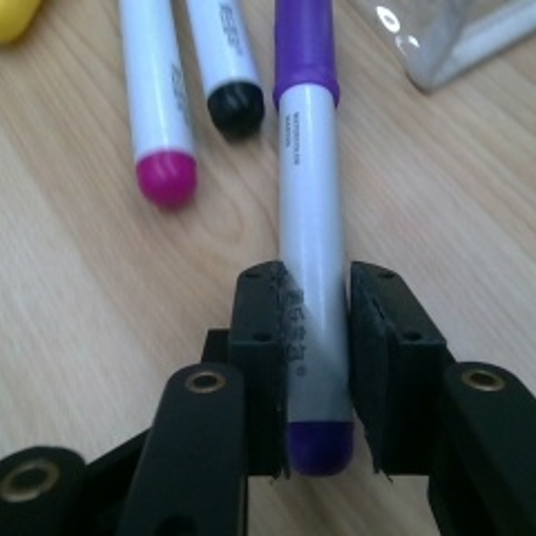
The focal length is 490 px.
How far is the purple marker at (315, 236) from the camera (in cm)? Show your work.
True size ≈ 1.2 cm
Edge pixels: (279, 238), (342, 236)
Size in pixels = √((342 − 279)² + (238 − 236)²) = 63 px
Depth = focal length × true size / size in pixels = 490 × 1.2 / 63 = 9.3 cm
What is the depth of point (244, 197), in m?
0.126
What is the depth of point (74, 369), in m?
0.109
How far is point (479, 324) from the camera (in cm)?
11.6
